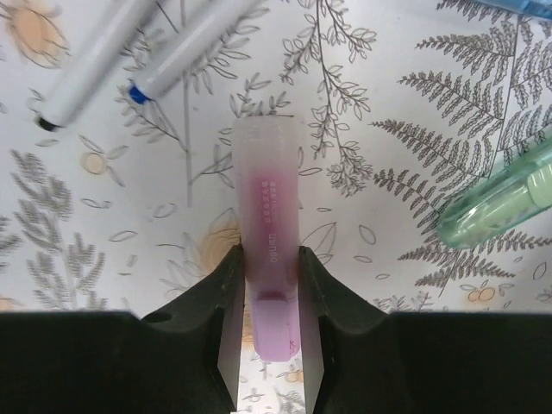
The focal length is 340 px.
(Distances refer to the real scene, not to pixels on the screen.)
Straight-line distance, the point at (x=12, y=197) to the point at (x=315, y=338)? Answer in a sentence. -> Measured in 3D, the distance from the point at (x=12, y=197) to the point at (x=315, y=338) is 14.2 centimeters.
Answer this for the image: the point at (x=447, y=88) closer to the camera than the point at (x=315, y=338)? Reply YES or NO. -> NO
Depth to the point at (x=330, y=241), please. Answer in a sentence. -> From the look of it, the point at (x=330, y=241) is 15.6 centimeters from the camera.
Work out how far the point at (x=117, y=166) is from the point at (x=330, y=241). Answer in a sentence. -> The point at (x=330, y=241) lies at a distance from the point at (x=117, y=166) of about 9.7 centimeters.
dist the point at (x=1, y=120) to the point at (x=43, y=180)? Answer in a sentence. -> The estimated distance from the point at (x=43, y=180) to the point at (x=1, y=120) is 2.6 centimeters.
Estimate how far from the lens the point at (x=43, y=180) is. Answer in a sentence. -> From the lens, the point at (x=43, y=180) is about 14.0 centimeters away.
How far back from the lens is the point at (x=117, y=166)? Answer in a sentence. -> Relative to the camera, the point at (x=117, y=166) sits at a depth of 13.7 centimeters.
